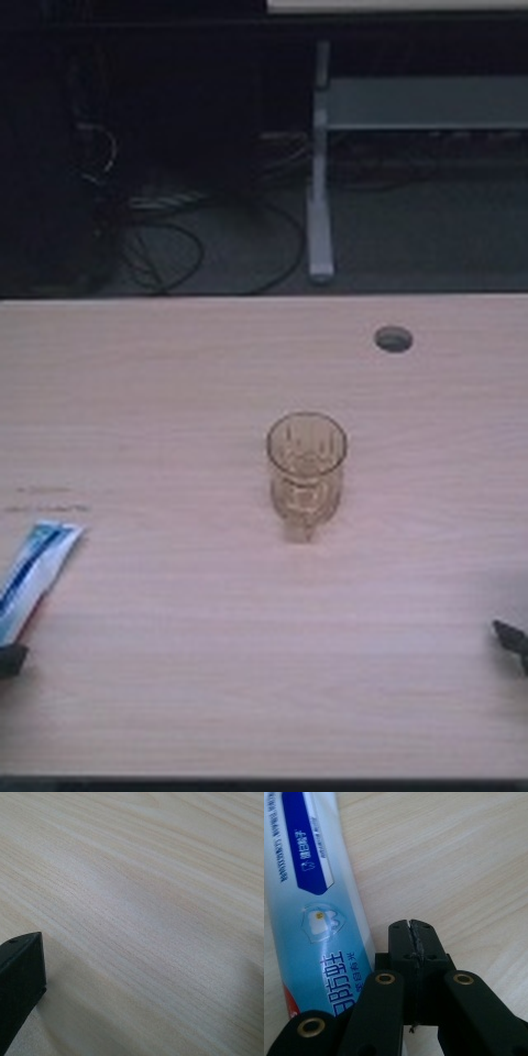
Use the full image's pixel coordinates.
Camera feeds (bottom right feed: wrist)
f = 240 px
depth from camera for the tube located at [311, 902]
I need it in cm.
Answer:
About 10.4 cm from the camera.
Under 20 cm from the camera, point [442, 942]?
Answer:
yep
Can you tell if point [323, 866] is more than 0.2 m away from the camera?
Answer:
nope
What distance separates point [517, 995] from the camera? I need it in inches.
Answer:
Roughly 5.0 in.
